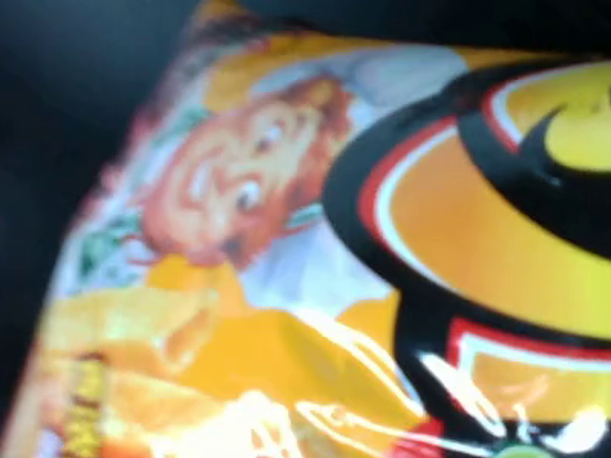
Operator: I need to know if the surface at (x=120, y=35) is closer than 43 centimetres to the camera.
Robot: yes
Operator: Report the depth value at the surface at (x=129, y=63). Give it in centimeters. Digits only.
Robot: 29.8
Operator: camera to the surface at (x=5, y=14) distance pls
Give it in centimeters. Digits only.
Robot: 33.8
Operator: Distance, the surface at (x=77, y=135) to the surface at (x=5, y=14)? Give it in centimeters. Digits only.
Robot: 5.9
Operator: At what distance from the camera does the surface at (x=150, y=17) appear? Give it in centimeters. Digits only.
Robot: 29.1
